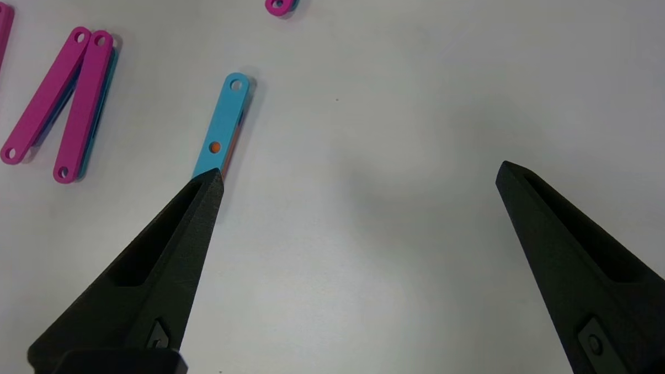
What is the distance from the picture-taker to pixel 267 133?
0.275 metres

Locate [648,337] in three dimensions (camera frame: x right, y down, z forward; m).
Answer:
(0.056, 0.026, 0.062)

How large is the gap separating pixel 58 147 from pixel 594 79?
41.9cm

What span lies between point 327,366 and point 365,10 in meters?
0.263

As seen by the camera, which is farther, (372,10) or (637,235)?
(372,10)

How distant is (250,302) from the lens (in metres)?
0.260

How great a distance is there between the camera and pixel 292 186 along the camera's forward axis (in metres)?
0.267

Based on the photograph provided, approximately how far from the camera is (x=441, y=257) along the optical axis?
9.65 inches

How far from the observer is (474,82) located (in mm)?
259

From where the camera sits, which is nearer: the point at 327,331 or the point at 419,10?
the point at 327,331

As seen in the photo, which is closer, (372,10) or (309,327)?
(309,327)

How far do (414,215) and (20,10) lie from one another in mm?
389

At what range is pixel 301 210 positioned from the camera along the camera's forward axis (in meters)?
0.264

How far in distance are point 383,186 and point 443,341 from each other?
0.112 m

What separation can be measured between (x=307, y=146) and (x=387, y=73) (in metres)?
0.081

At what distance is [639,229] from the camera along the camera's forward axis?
0.757 ft

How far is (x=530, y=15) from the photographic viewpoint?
0.850 feet

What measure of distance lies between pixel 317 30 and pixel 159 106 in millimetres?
141

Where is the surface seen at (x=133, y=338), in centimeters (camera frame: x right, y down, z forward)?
(-3.7, 2.8, 6.6)

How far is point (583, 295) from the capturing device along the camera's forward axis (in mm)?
78

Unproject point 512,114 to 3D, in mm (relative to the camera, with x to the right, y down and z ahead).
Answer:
(126, -51, 252)
